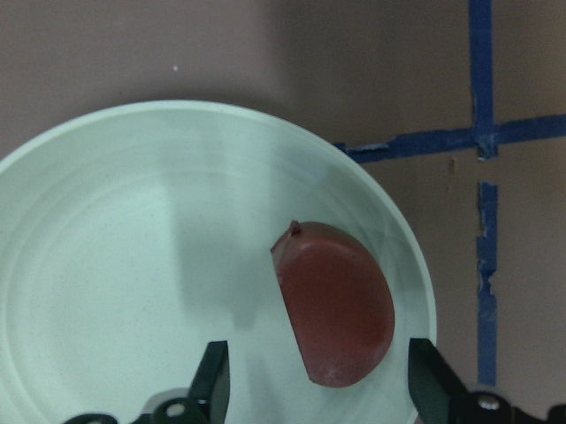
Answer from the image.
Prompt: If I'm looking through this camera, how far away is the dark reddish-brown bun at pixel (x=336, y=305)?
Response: 14.8 centimetres

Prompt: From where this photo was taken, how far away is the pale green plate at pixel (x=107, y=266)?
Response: 17.3 centimetres

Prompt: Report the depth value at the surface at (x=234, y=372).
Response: 19.0 centimetres

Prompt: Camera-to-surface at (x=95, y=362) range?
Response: 18.1 centimetres

